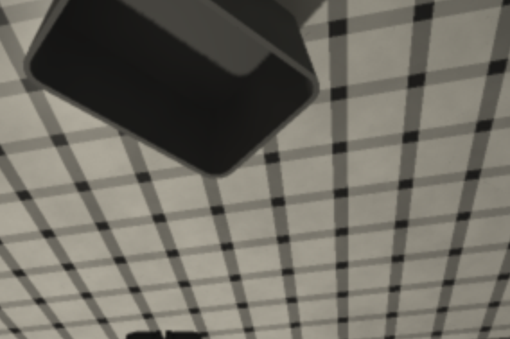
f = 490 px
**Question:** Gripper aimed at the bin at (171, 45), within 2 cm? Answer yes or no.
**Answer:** Yes

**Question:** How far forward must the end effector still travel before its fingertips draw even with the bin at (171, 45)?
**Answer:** 17.0 cm

